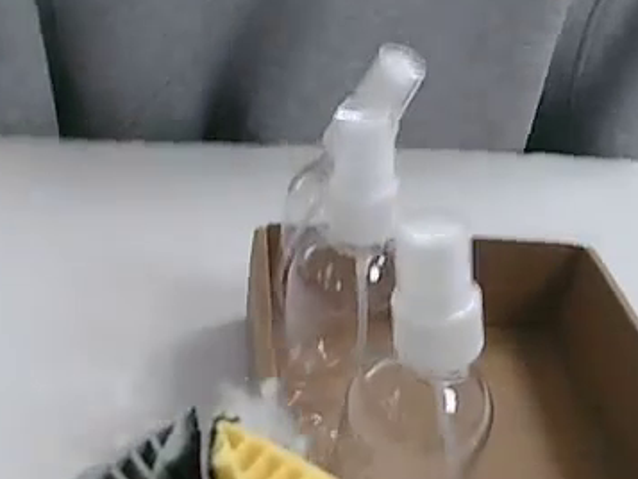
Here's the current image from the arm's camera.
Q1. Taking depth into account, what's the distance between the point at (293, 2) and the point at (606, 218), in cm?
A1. About 21.9 centimeters

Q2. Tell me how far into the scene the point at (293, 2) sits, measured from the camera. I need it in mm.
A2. About 469 millimeters

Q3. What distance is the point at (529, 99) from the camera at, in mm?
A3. About 516 millimeters

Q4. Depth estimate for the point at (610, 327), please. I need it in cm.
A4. About 33.9 centimeters

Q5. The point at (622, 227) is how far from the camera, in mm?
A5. About 476 millimeters

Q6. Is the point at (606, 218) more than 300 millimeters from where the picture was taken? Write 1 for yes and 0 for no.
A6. 1

